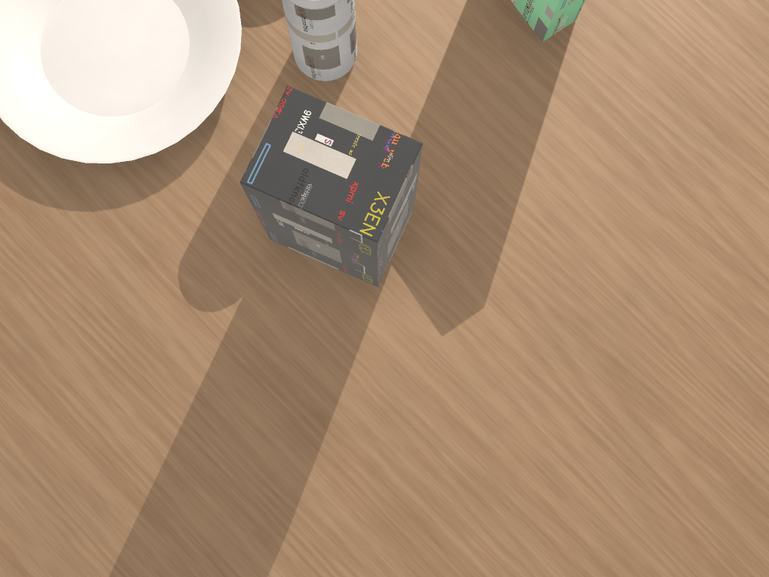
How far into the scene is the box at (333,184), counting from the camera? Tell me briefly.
The camera is 571 millimeters from the box at (333,184).
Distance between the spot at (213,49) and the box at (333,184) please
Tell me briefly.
roughly 244 millimeters
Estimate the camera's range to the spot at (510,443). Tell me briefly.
703 millimeters.
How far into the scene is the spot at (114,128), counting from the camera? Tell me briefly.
Looks like 737 millimeters.
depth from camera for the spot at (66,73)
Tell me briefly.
Approximately 750 millimeters.
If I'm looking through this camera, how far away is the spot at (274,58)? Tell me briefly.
Somewhere near 757 millimeters.
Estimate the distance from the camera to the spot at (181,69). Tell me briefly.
Roughly 751 millimeters.
